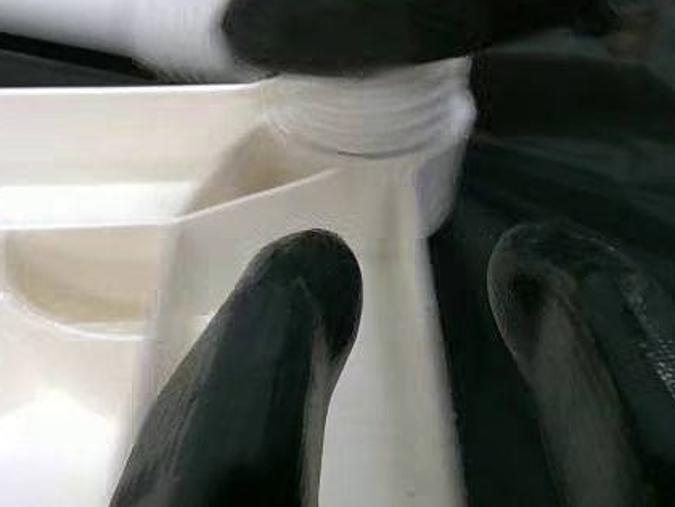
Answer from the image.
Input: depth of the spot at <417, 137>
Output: 156mm
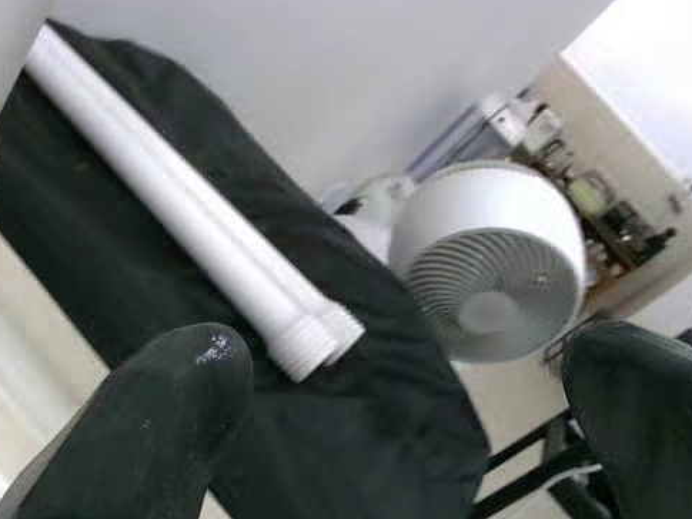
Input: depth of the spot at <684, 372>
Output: 74mm
